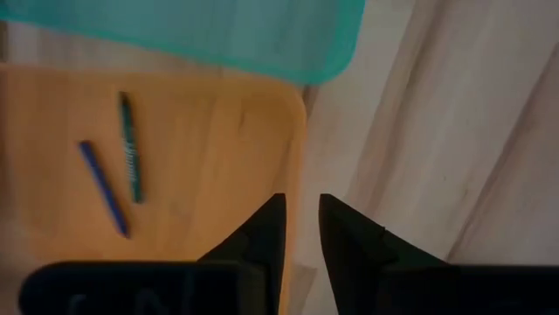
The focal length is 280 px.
What distance lies between the teal bin near <175, 25> and the tips of the gripper in centimeters?
Answer:
16 cm
Fingertips to the green stick near <129, 161>, what's the distance in centimeters?
Answer:
17 cm
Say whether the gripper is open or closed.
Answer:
Partly open
Please report the distance between the lens and the orange bin near <210, 139>. I need it in centimeters.
Answer:
21 cm
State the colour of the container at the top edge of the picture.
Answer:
The container at the top edge is teal.
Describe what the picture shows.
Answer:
A dark gripper is above an orange bin holding a blue stick and a green stick, with a teal container at the top and a pale, wood-like surface on the right.
